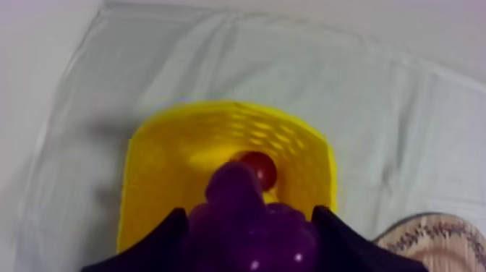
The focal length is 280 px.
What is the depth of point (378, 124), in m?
0.379
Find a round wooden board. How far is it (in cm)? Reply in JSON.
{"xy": [434, 242], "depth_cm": 32.7}
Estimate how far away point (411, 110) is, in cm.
38.5
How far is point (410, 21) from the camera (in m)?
0.372
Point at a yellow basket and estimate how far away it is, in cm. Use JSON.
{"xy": [162, 144], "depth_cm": 28.7}
